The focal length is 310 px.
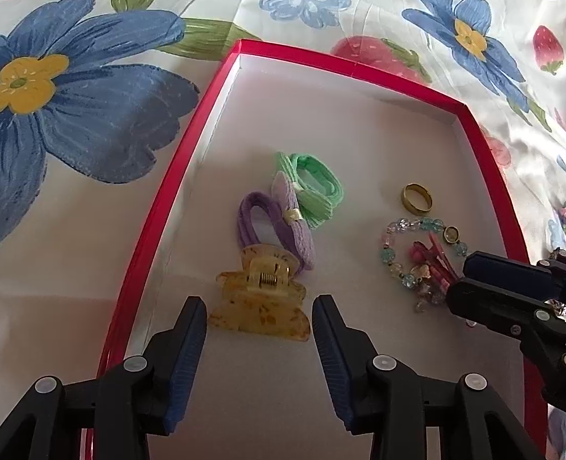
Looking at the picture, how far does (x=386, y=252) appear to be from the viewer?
0.552 feet

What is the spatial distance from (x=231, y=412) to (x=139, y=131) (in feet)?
0.522

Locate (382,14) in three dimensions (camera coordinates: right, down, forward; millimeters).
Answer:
(134, -274, 322)

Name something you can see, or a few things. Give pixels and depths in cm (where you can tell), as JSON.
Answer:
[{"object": "green bow tie", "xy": [313, 185]}, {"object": "purple bow tie", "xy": [280, 226]}, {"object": "bead bracelet", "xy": [412, 253]}, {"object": "red-rimmed box", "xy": [157, 201], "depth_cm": 12.9}, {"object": "gold ring", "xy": [416, 198]}]

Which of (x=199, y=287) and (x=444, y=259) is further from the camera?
(x=444, y=259)

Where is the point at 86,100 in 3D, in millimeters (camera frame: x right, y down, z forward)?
(-128, -86, 166)

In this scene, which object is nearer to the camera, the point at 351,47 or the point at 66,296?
the point at 66,296

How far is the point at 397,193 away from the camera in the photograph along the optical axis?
0.640 ft

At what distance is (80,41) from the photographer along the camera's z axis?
0.187m

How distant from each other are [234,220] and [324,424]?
0.109 m

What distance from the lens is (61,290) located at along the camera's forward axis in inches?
4.52

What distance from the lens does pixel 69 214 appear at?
132 millimetres

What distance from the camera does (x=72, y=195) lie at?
13.7cm

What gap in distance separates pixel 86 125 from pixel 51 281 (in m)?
0.099

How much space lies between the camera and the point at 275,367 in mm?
127

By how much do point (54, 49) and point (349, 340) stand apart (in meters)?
0.290

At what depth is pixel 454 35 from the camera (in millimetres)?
390

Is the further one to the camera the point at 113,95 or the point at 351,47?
the point at 351,47
